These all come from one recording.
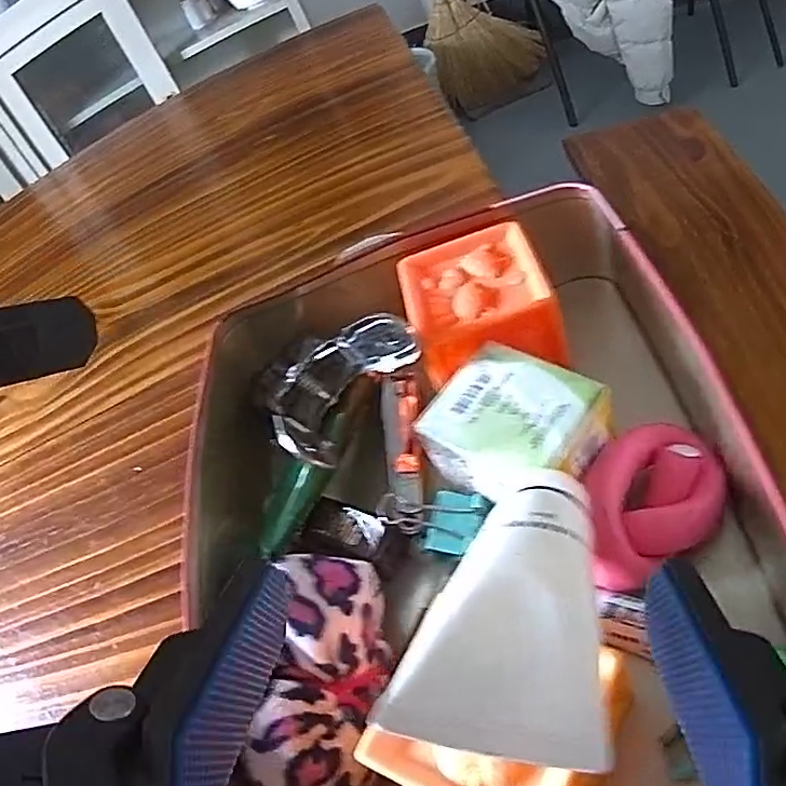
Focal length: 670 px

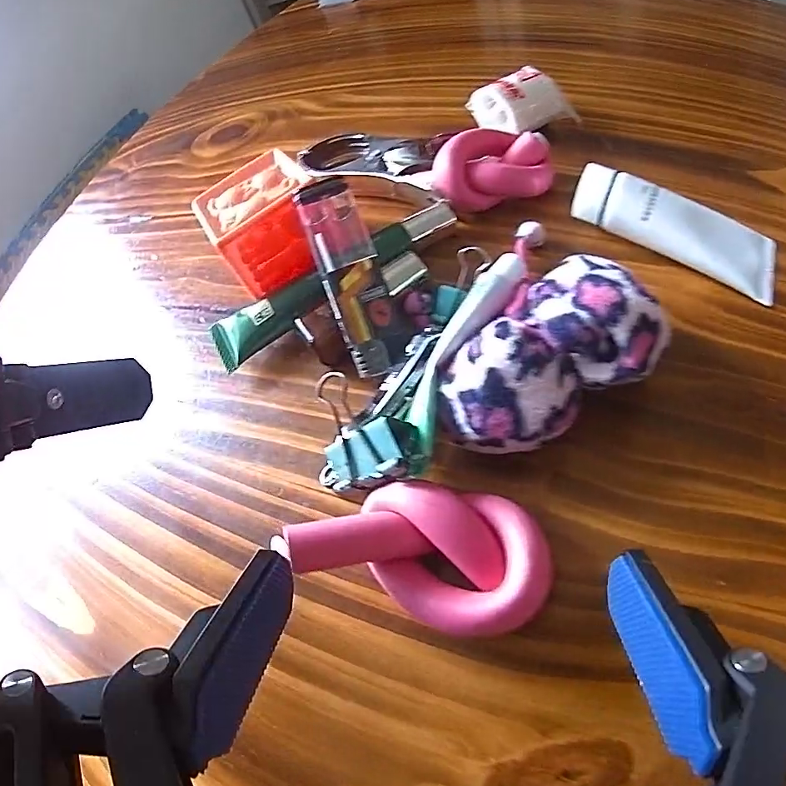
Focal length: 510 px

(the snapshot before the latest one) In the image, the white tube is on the right.
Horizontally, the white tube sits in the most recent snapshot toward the right.
